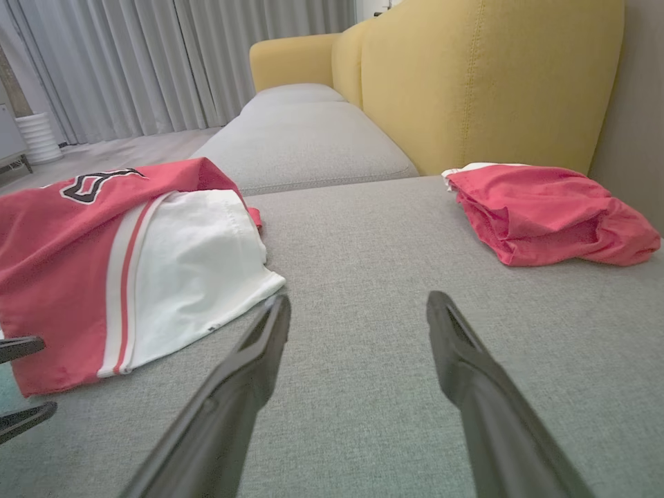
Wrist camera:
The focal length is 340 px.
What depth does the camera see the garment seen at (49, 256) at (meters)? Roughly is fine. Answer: ~0.22 m
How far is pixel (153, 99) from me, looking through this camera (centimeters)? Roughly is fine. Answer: ~344 cm
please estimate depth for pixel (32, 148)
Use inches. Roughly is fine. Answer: ~108 in
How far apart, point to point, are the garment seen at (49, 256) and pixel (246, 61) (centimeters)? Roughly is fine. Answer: ~367 cm
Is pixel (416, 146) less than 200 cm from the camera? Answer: yes
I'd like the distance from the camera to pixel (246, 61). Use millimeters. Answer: ~3379 mm
